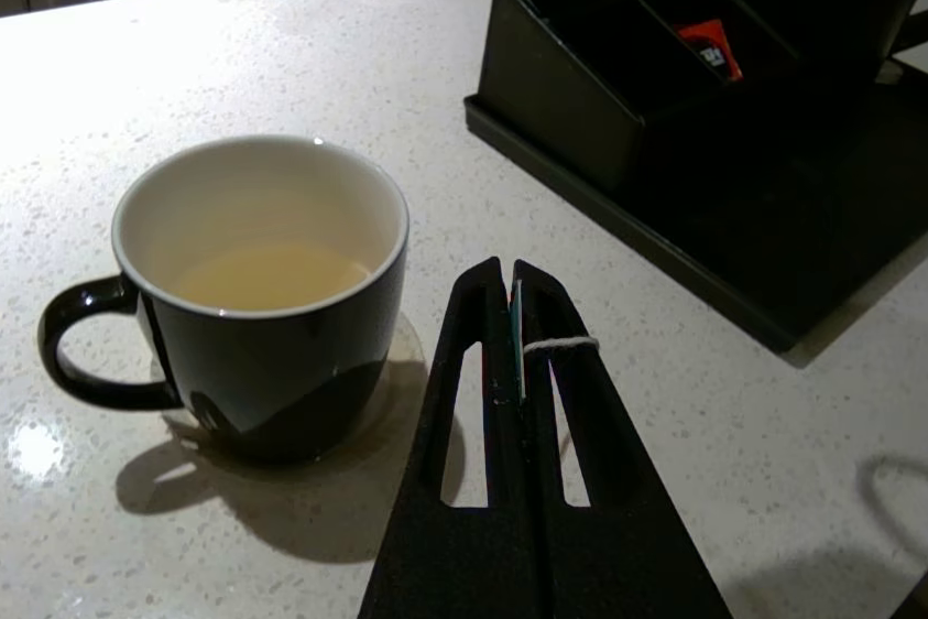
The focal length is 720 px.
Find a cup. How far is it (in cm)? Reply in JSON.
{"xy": [251, 201], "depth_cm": 26.0}
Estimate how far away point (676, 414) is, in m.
0.310
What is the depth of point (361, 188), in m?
0.251
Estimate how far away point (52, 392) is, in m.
0.282
